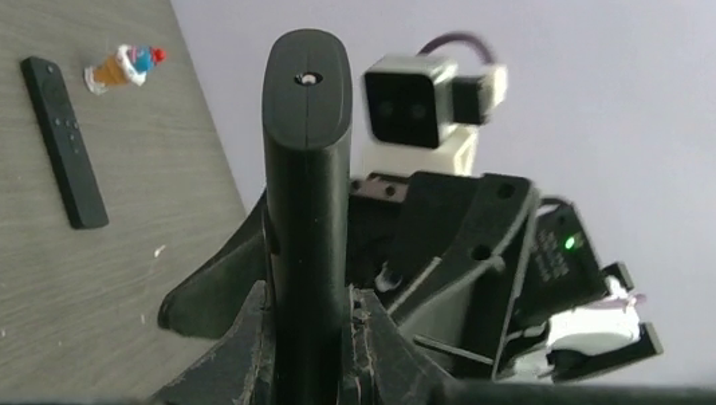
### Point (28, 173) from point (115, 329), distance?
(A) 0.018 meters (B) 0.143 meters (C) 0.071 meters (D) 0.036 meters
B

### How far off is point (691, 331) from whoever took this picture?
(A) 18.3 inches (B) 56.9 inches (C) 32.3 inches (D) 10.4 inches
C

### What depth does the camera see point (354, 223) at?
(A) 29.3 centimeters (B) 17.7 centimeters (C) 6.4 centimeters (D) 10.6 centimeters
A

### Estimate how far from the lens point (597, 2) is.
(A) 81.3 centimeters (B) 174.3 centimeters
A

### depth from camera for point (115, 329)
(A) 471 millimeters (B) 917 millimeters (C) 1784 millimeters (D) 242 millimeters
A

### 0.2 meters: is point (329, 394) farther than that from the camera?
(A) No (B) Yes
A

